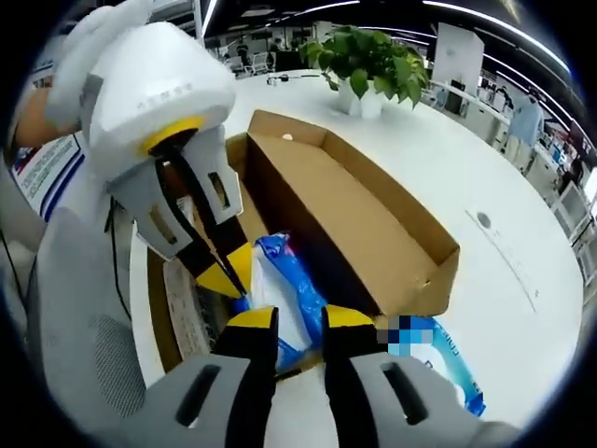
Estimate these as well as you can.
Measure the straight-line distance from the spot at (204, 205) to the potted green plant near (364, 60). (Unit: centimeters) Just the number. 49.7
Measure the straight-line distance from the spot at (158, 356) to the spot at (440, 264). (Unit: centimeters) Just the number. 36.4
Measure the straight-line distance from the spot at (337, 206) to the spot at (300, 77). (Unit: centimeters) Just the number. 122.7
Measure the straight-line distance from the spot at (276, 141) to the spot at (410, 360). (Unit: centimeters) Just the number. 30.1
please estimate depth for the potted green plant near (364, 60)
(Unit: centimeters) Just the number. 34.3
